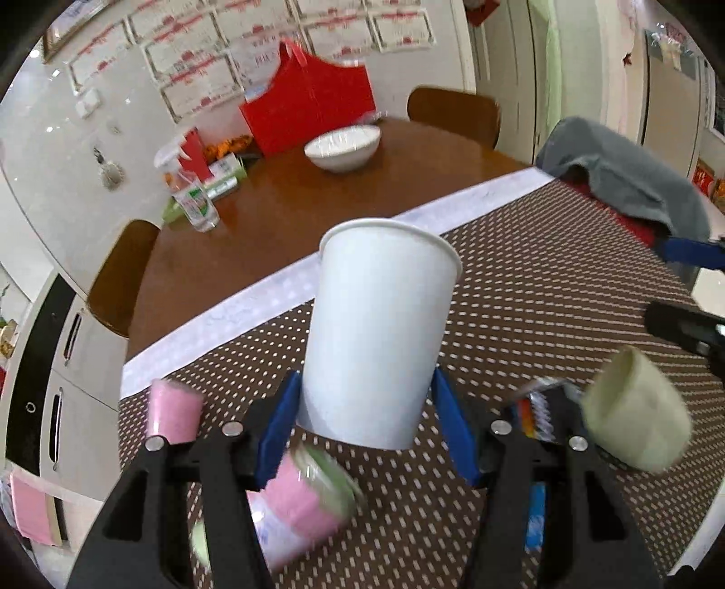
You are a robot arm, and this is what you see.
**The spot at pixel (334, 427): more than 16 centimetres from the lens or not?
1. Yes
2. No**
2

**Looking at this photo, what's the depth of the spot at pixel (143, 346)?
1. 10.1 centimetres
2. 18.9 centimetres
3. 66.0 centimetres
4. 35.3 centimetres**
4

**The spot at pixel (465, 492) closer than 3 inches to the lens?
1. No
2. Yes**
1

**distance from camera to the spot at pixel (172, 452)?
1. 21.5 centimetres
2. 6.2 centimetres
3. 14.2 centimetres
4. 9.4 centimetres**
2

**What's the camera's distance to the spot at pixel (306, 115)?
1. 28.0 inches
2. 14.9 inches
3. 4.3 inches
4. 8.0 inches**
1

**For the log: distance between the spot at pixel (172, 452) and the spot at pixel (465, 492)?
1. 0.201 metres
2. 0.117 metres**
1

